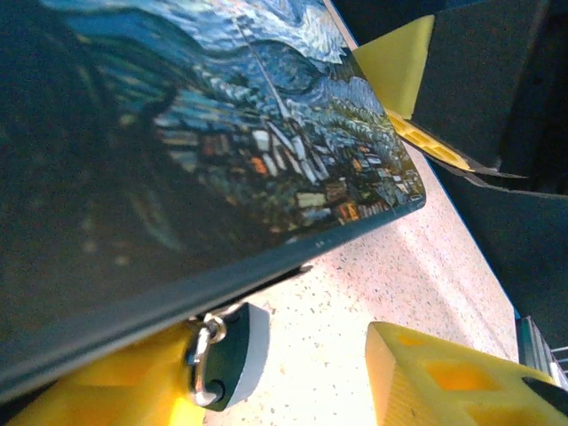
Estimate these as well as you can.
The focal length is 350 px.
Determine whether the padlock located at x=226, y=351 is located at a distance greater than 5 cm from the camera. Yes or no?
Yes.
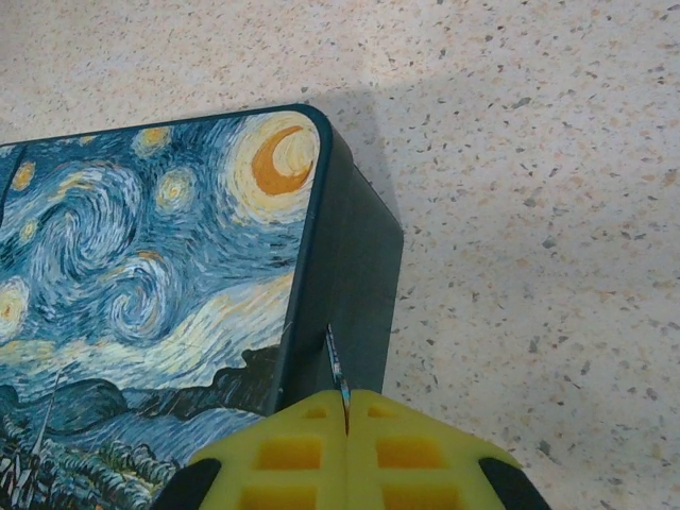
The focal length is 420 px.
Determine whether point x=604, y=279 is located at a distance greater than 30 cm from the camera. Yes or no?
No.
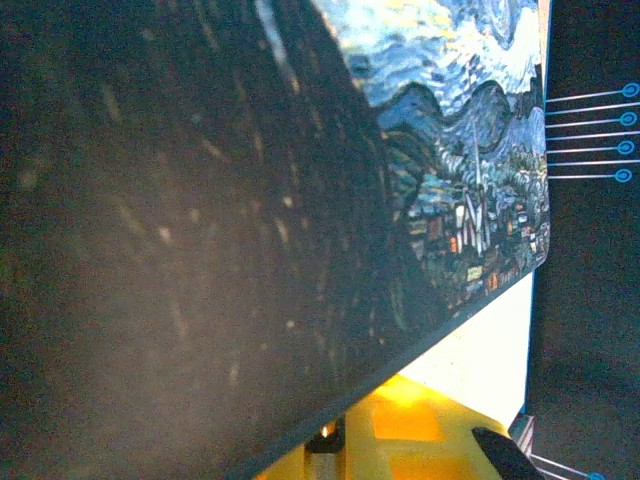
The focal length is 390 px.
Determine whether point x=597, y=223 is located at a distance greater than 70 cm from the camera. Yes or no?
No.
